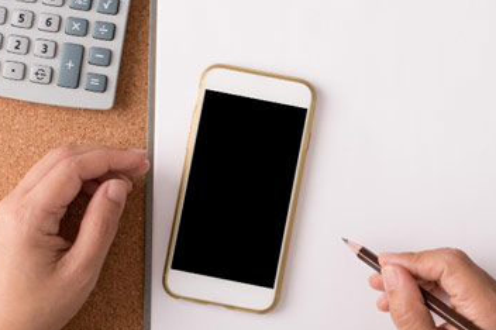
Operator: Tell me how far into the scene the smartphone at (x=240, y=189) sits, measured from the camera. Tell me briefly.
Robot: Close to 58.7 cm.
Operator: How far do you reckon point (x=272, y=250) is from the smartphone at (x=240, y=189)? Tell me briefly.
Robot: Around 4.0 cm.
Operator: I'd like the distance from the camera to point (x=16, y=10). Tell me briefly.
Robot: The depth is 58.3 cm.
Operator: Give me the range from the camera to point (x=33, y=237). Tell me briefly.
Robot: The camera is 55.9 cm from point (x=33, y=237).
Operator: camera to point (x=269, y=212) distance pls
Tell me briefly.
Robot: Approximately 58.8 cm.
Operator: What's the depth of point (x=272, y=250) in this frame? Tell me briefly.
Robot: I'd say 58.9 cm.
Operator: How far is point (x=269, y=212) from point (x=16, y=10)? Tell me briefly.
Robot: Just about 18.7 cm.
